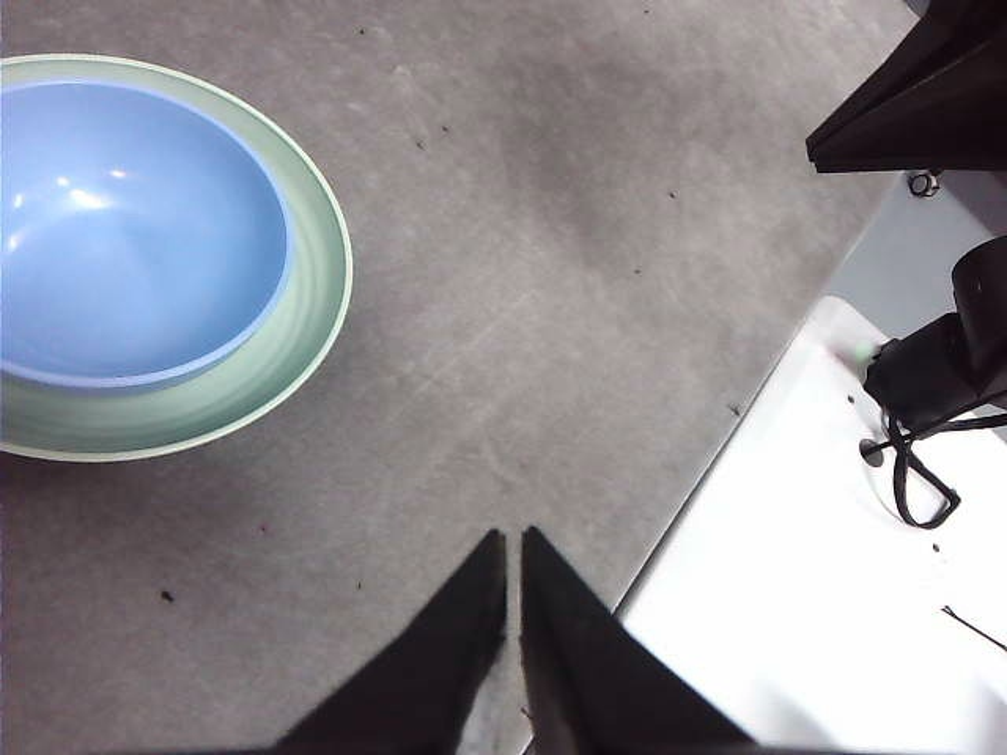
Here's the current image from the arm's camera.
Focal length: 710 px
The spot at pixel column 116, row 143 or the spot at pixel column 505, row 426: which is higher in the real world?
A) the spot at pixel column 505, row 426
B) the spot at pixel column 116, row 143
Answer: B
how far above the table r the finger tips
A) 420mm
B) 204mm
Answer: B
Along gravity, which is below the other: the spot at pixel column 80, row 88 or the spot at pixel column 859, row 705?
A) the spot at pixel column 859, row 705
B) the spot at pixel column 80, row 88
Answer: A
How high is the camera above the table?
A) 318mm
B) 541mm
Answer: A
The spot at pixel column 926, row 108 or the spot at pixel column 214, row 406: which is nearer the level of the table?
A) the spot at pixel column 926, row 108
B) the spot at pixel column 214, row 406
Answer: B
